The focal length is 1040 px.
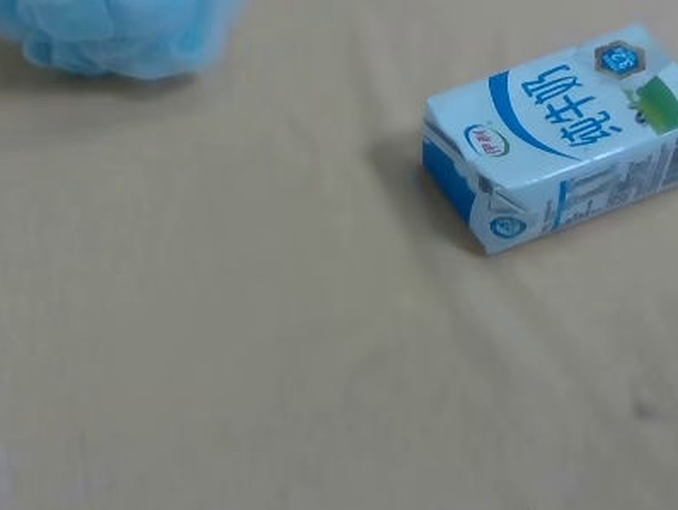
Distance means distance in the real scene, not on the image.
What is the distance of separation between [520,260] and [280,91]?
0.15 m

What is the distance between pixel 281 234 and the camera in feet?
1.51

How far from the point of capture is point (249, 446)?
399mm

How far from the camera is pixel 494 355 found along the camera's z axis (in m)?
0.42

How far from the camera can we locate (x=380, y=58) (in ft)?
1.72

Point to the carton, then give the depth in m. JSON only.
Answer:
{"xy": [568, 139], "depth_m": 0.433}

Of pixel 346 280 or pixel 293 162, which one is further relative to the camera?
pixel 293 162

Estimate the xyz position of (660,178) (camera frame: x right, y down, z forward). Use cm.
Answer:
(13.8, -3.3, 45.3)

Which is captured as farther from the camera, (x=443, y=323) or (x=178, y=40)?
(x=178, y=40)

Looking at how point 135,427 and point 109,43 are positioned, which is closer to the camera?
point 135,427

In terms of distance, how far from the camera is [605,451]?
39.5 cm

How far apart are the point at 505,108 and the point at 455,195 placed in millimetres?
42

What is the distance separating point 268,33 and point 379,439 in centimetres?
23.6

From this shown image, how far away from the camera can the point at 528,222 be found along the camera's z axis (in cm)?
43.3

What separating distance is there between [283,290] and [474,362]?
0.09m

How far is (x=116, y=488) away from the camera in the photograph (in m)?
0.39

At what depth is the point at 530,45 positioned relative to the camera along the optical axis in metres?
0.53

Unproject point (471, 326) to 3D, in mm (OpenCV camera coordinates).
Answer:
(54, 30, 429)
